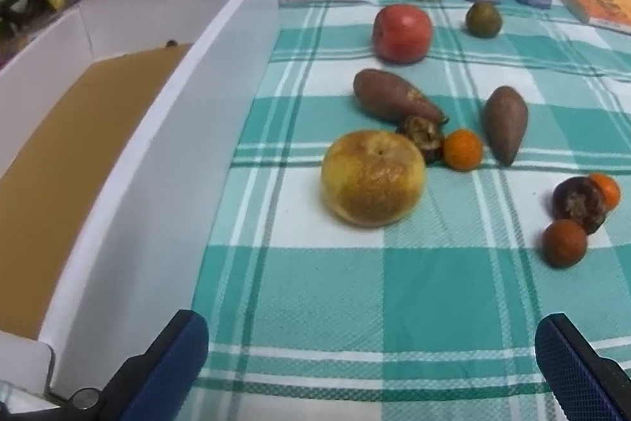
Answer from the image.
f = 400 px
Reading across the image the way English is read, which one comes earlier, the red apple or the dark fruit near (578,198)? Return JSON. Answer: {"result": "the red apple"}
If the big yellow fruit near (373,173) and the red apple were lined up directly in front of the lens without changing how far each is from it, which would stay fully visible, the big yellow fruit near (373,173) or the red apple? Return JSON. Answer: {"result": "the big yellow fruit"}
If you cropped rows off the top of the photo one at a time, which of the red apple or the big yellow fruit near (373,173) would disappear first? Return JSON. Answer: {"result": "the red apple"}
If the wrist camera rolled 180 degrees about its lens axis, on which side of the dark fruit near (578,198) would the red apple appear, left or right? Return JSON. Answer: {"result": "right"}
